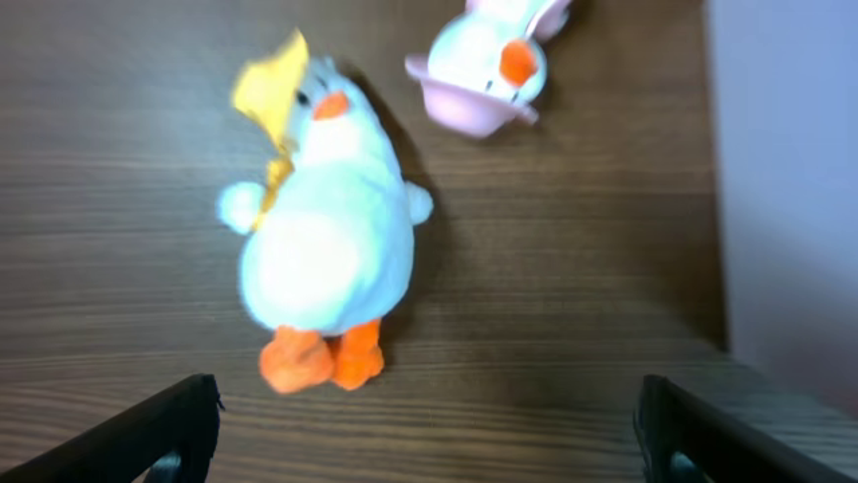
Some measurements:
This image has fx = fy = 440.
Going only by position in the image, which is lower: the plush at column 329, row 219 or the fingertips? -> The fingertips.
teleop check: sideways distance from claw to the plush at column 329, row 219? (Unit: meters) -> 0.040 meters left.
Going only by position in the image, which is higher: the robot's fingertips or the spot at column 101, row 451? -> The robot's fingertips.
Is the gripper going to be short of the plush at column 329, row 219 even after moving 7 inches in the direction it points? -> No.
